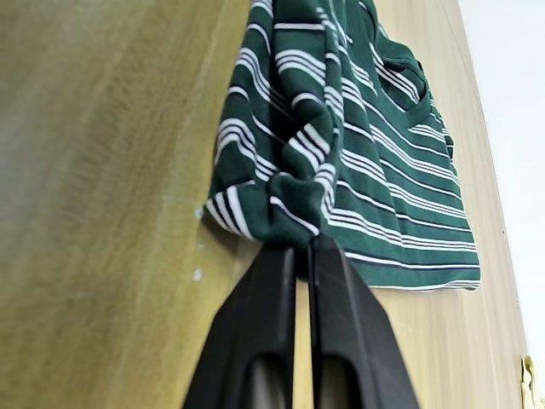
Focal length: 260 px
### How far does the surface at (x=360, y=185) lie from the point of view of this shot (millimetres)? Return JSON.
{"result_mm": 156}

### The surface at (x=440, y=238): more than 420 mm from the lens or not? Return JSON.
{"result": false}

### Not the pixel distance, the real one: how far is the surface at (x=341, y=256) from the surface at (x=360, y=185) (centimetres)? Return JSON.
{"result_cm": 9.2}

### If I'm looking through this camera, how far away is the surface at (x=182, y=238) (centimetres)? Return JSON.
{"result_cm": 9.2}

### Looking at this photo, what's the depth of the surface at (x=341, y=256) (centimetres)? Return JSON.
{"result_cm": 7.5}

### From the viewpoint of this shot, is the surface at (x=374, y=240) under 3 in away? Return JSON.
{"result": false}

